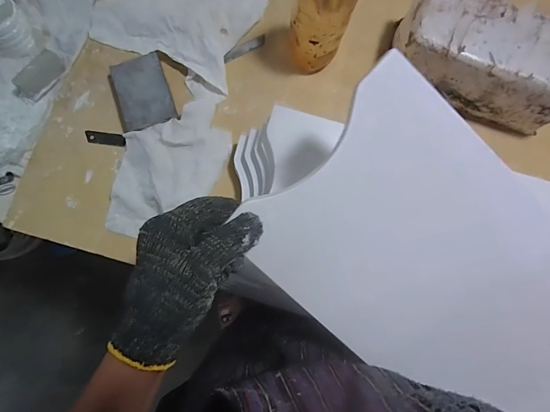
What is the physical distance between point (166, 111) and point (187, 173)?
95 mm

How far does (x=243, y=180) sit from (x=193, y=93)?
6.12 inches

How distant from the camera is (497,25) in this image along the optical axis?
0.414 meters

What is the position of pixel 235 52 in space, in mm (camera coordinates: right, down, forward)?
(-58, -222, 498)

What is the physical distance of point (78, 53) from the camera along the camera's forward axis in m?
0.497

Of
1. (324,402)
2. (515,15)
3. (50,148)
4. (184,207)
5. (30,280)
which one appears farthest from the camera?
(30,280)

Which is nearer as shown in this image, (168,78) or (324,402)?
(324,402)

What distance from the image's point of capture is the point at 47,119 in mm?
484

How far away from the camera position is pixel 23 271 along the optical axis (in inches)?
49.03

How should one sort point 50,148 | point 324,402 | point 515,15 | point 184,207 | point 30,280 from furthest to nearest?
point 30,280, point 50,148, point 515,15, point 184,207, point 324,402

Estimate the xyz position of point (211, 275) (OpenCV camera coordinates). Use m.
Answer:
(-0.047, 0.049, 0.255)

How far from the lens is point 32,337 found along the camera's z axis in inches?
48.55

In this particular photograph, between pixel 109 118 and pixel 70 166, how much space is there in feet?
0.278

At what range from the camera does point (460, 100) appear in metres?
0.475

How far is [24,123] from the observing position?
0.487 meters

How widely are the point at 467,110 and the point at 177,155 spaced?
1.285 feet

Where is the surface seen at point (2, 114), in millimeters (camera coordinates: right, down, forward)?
(-394, -134, 487)

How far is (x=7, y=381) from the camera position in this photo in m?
1.242

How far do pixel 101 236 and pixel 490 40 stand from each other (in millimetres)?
529

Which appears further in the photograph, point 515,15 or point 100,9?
point 100,9

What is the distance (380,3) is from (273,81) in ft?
0.721

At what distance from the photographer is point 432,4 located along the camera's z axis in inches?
16.50
